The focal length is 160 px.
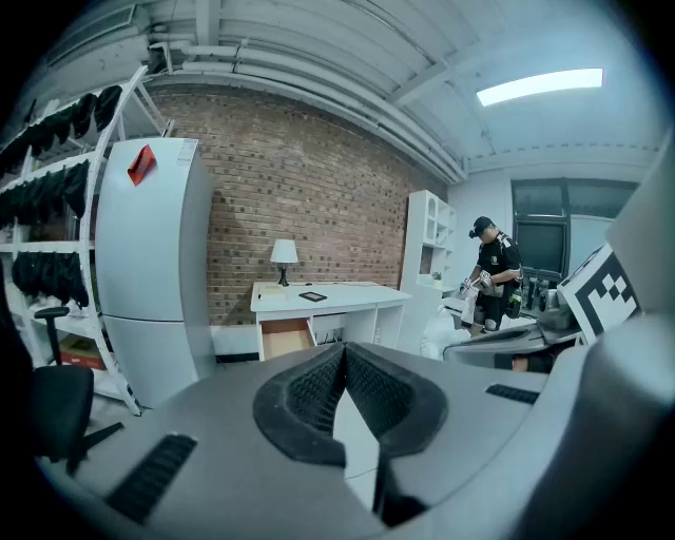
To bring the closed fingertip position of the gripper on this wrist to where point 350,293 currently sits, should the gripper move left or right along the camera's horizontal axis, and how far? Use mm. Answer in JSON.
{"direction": "right", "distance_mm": 71}

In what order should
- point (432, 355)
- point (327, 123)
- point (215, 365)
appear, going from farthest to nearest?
point (327, 123) > point (215, 365) > point (432, 355)

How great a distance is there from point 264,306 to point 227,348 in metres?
0.856

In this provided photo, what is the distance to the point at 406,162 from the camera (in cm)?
192.9

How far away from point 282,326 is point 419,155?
2.613 metres

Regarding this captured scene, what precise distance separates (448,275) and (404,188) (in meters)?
1.558

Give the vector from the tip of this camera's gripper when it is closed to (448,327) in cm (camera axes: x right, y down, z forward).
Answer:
(11.2, 1.3, 4.0)

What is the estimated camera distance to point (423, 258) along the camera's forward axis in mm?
2183

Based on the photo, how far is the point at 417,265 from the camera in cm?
184.5

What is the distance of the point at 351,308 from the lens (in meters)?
1.012

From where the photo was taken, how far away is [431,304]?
1627mm

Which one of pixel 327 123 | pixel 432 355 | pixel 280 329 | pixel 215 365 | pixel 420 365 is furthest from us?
pixel 327 123

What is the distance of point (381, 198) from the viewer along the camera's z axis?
1779 mm

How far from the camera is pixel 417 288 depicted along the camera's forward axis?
1820mm

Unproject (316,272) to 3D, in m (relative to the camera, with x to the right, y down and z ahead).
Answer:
(-0.225, 0.051, 1.507)

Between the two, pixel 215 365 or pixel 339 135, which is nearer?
pixel 215 365

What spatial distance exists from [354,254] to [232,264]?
1169mm

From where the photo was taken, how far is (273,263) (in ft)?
4.232

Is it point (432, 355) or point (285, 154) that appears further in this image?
point (285, 154)

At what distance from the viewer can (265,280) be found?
1273 mm

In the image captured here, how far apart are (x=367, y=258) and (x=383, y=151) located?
1.381 meters

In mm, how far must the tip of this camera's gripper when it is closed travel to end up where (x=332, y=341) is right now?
1649

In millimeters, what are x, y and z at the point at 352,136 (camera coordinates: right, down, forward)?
(136, -1443, 1462)

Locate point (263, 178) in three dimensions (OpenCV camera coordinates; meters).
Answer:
(-0.634, -0.729, 1.135)

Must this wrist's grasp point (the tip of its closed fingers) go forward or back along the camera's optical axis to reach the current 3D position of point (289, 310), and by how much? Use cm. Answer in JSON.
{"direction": "forward", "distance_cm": 74.6}

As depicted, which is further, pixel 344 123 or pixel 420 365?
pixel 344 123

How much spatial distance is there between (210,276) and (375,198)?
1.812 m
